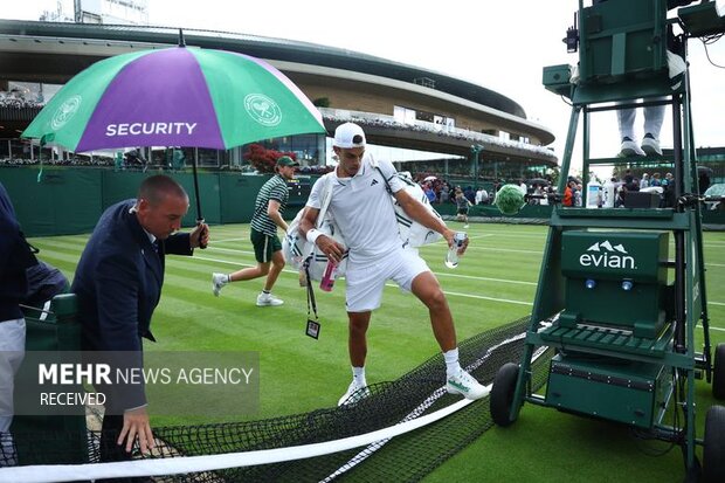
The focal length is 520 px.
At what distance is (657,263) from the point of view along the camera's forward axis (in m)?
3.23

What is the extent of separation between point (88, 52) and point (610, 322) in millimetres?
53697

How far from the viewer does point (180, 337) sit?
6312mm

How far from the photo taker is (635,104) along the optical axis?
3723 mm

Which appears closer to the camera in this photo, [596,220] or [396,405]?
[596,220]

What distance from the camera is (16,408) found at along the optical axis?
8.68 ft

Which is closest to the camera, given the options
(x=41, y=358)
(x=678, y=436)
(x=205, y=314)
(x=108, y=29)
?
(x=41, y=358)

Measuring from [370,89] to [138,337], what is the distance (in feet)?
202

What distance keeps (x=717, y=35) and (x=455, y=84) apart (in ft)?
247

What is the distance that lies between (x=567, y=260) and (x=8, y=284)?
3268mm

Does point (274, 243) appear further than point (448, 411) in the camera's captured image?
Yes

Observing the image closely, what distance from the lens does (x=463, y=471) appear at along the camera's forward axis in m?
3.22

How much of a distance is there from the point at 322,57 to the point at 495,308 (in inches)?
2294

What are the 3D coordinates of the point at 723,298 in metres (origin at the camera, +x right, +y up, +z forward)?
(5.70, -0.91, 8.25)

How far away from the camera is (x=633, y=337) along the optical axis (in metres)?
3.34

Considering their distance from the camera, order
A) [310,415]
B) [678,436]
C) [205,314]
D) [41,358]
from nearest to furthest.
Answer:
[41,358] → [678,436] → [310,415] → [205,314]

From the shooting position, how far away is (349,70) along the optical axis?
61.0 meters

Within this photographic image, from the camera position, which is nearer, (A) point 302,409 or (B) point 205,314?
(A) point 302,409

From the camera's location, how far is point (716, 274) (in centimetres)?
1050

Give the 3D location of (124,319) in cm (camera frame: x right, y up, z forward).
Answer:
(-113, -37, 247)

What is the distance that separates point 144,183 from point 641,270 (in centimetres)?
295

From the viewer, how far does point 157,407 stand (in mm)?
4328

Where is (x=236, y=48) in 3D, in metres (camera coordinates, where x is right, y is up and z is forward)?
(-13.13, 20.16, 54.50)
